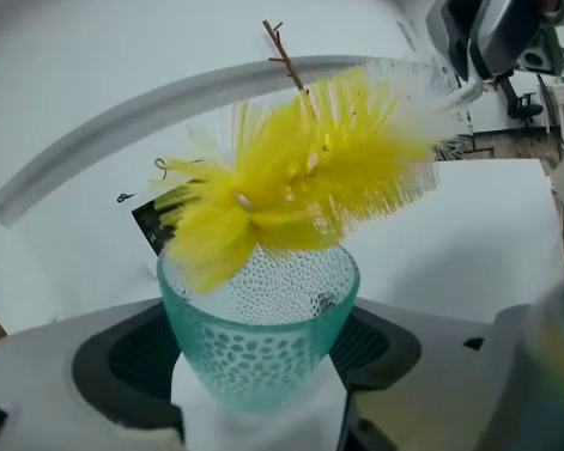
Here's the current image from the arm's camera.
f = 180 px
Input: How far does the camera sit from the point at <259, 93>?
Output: 95.3 centimetres.
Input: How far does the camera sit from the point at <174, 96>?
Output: 71.8 centimetres.
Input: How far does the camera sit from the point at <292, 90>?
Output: 105.7 centimetres.
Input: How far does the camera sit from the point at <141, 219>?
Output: 40.6 centimetres.
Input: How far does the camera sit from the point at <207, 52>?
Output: 64.3 centimetres.
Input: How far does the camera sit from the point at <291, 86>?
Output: 104.9 centimetres.
